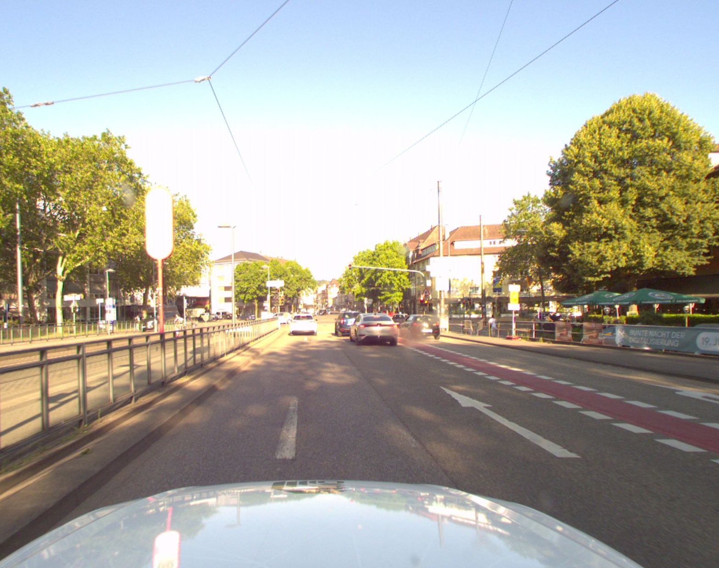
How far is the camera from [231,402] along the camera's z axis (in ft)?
23.7

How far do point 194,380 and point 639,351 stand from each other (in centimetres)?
1489

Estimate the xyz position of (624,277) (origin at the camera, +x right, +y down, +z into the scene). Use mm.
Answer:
(21939, -386, 41075)

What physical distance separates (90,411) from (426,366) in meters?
9.54

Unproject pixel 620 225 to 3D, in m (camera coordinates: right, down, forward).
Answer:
(19.38, -4.24, 37.08)

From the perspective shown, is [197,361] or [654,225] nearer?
[197,361]

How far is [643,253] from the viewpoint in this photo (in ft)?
116

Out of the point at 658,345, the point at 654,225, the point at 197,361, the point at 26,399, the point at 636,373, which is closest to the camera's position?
the point at 26,399

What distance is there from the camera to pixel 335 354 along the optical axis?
52.4 ft

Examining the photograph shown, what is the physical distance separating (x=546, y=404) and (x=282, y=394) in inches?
178

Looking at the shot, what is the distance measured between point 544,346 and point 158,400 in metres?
16.4

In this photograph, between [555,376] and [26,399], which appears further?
[555,376]

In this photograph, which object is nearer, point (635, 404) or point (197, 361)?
point (635, 404)

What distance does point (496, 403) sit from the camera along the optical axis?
25.2 ft

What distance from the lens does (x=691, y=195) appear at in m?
38.2

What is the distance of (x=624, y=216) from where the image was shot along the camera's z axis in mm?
36751

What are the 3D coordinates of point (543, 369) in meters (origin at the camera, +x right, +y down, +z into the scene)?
(4.72, 2.27, 12.37)

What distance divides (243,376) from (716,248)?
42.4 meters

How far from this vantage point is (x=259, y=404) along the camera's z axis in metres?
7.14

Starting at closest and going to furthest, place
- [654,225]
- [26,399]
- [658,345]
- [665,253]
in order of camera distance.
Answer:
[26,399], [658,345], [665,253], [654,225]

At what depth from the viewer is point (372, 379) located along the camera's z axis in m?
10.1

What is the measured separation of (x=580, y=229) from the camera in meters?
38.0

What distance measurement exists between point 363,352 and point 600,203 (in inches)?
1103
